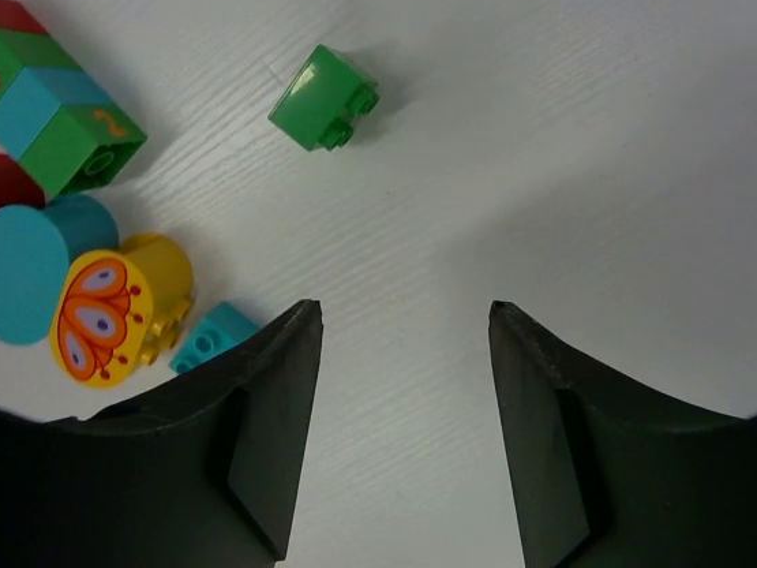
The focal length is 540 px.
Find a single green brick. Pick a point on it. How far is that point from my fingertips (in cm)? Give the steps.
Where the fingertips would meet: at (403, 313), depth: about 14.9 cm
Single green brick: at (323, 97), depth: about 18.2 cm
Ahead = object depth - fingertip depth = 18.2 - 14.9 = 3.3 cm
Right of the fingertips: about -2.7 cm
Down from the fingertips: about -6.8 cm
Total distance = sqrt(ahead^2 + right^2 + down^2) = sqrt(3.3^2 + (-2.7)^2 + (-6.8)^2) = 8.0 cm
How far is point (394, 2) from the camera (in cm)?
20.0
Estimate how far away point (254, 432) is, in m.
0.091
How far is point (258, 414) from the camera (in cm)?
9.3
